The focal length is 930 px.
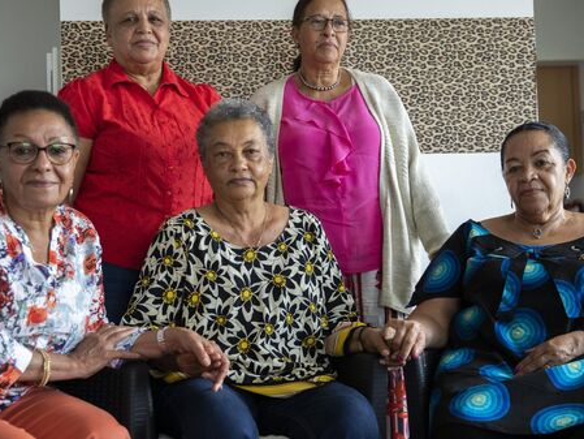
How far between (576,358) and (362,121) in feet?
3.69

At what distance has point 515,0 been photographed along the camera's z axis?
4.15m

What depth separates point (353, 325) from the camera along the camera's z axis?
8.19 feet

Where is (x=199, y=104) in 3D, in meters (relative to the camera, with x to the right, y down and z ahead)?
(-0.30, -0.38, 3.06)

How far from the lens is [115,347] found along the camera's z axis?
2.22 metres

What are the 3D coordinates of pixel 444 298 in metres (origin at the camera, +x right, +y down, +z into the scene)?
(0.43, 0.22, 2.62)

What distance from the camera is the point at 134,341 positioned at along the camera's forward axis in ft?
7.46

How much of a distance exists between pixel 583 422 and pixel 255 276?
895mm

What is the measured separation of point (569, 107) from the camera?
8726 millimetres

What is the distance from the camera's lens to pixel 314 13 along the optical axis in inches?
122

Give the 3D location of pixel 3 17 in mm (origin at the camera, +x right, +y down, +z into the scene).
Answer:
(-2415, -1687, 7729)

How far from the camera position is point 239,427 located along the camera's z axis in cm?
217

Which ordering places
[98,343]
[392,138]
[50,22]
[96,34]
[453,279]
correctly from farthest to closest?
[50,22] > [96,34] > [392,138] > [453,279] > [98,343]

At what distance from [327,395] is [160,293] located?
514 mm

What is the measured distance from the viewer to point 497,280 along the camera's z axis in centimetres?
255

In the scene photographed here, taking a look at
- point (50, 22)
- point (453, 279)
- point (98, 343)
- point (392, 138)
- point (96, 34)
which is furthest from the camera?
point (50, 22)

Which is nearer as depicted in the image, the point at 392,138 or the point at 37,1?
the point at 392,138

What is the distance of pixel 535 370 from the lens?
2.36 m

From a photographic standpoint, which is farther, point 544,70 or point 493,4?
point 544,70

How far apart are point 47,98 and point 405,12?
2268 millimetres

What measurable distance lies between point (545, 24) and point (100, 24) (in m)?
5.58

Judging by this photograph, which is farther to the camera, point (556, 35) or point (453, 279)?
point (556, 35)

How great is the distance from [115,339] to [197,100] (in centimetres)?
108
